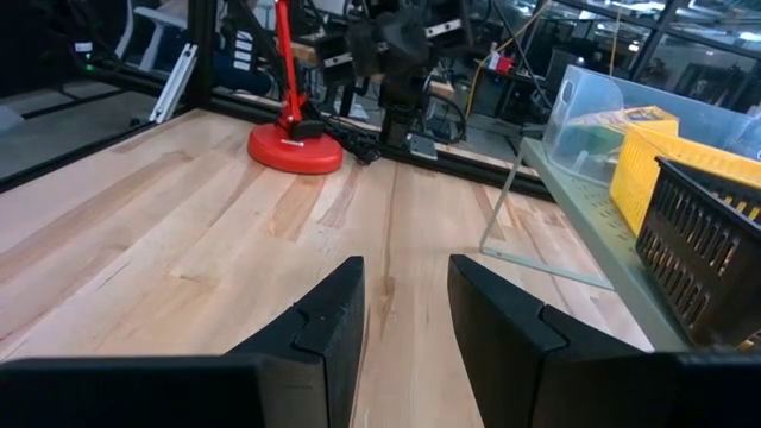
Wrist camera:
The lateral move that lines the hand up with the basket seen at (698, 241) is 5.0 inches right.
The approach-axis offset between the TCP and the basket seen at (698, 241) is 2.2 inches.
